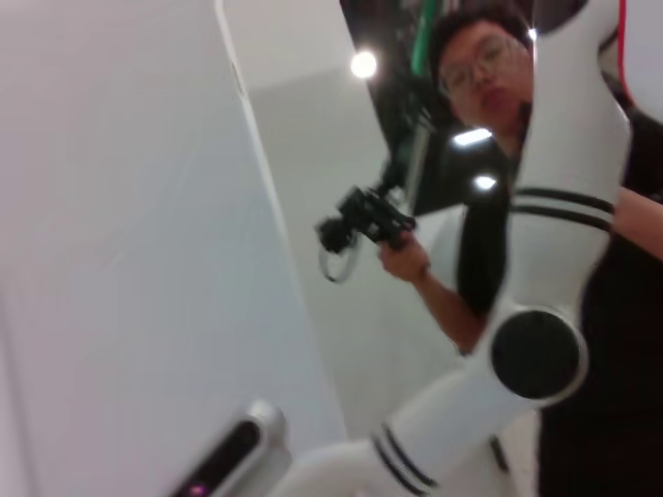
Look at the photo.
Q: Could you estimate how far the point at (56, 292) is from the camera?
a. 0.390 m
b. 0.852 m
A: b.
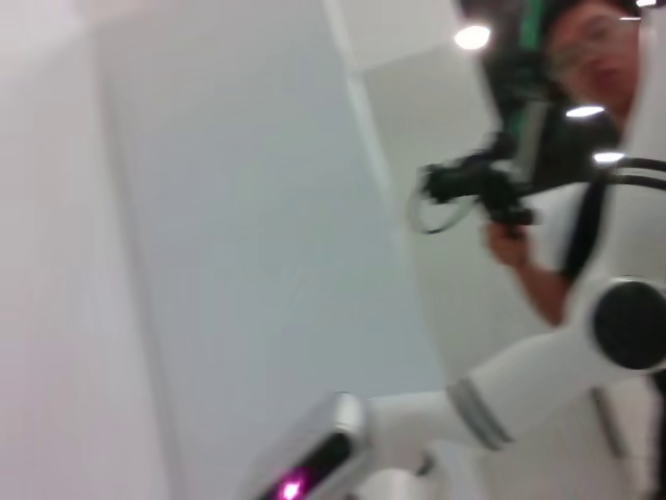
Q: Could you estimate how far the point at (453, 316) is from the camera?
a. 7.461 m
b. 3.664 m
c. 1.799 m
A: c.
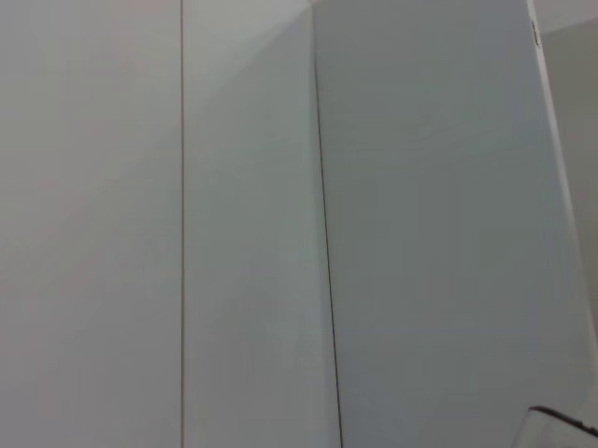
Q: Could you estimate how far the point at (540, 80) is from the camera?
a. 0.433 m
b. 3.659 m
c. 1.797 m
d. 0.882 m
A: d.
